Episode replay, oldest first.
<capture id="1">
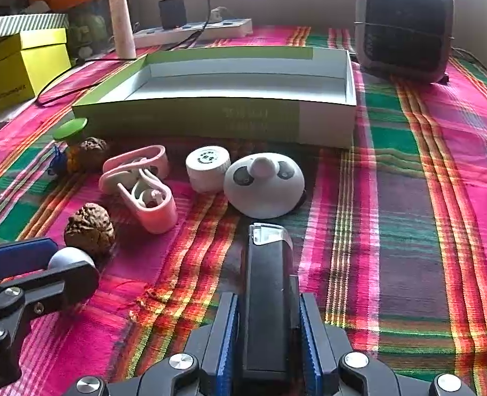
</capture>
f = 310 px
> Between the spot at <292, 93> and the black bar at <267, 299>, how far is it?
230 millimetres
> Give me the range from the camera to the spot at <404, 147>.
209 millimetres
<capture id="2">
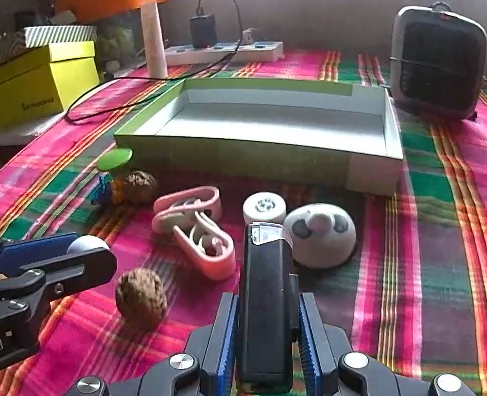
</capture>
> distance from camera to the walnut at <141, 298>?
143 millimetres
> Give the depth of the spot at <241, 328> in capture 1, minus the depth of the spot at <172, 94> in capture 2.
-243 millimetres
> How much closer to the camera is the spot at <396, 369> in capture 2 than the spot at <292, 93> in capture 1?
166 millimetres
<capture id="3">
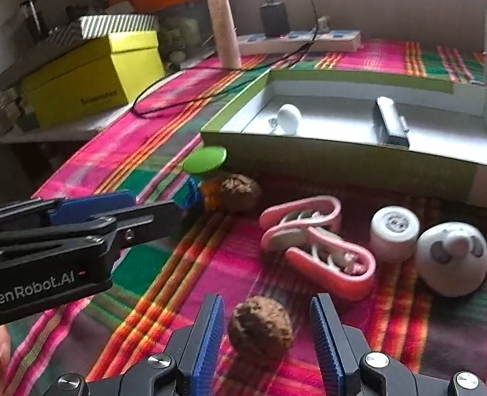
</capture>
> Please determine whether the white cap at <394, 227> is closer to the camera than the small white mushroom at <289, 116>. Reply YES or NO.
YES
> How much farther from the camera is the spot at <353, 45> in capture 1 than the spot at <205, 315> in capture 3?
345 millimetres
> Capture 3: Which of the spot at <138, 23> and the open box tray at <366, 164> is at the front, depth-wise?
the open box tray at <366, 164>
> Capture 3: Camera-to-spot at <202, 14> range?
604 millimetres
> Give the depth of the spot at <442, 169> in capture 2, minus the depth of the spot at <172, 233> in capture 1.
70 millimetres
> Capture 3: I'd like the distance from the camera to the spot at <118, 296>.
180 millimetres
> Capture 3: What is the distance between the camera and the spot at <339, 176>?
208 millimetres
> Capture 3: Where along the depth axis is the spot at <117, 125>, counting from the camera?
415 millimetres
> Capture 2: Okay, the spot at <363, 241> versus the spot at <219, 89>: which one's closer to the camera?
the spot at <363, 241>
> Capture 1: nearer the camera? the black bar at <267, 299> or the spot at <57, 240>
the black bar at <267, 299>
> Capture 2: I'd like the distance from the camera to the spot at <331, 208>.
182 millimetres
